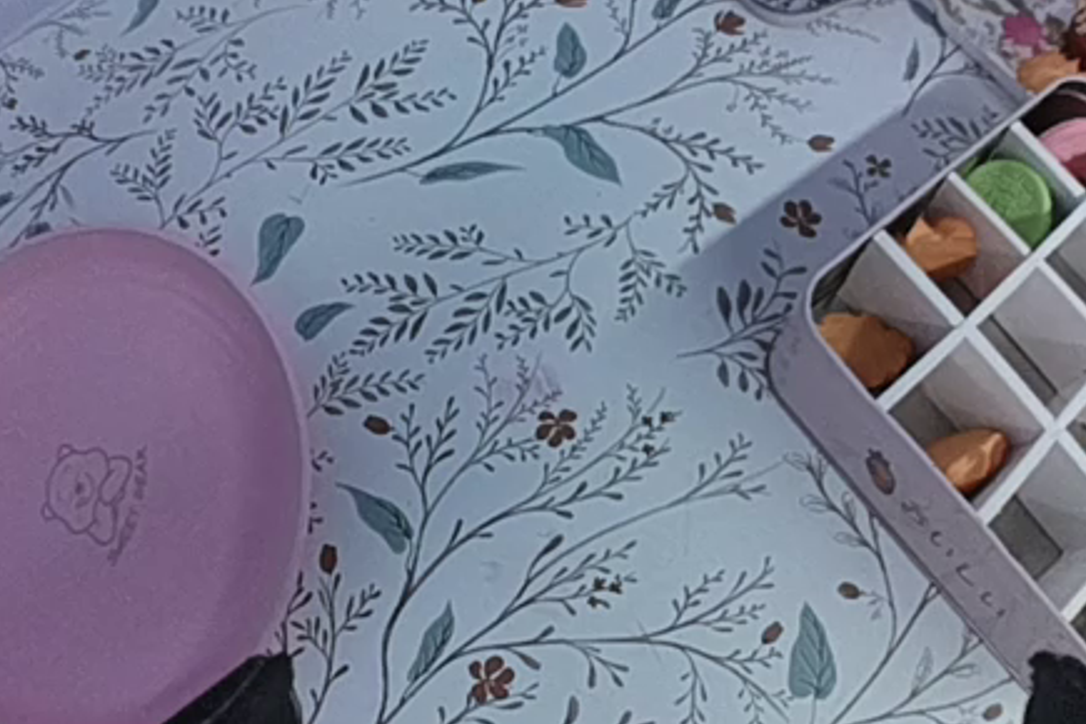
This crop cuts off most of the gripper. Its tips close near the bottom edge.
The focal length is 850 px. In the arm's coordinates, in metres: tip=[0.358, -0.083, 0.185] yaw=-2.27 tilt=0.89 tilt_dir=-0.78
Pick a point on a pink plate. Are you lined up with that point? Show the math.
Pink plate: at (86, 473)
Going straight down, the gripper lands at: (610, 679)
Gap right in the picture ~ -0.198 m
Gap up in the picture ~ 0.055 m
Picture right, in the arm's axes = (cos(yaw), sin(yaw)) = (cos(-2.27), sin(-2.27)) = (-0.644, -0.765)
Picture up, in the arm's axes = (-sin(yaw), cos(yaw)) = (0.765, -0.644)
Move = gap right * picture right + gap up * picture up = -0.198 * (-0.644, -0.765) + 0.055 * (0.765, -0.644) = (0.170, 0.116) m
New position = tip + move = (0.358, -0.083) + (0.170, 0.116) = (0.528, 0.033) m
Length of the move = sqrt(0.170**2 + 0.116**2) = 0.206 m
Lined up (within 0.02 m)? 0.206 >= 0.02, so no
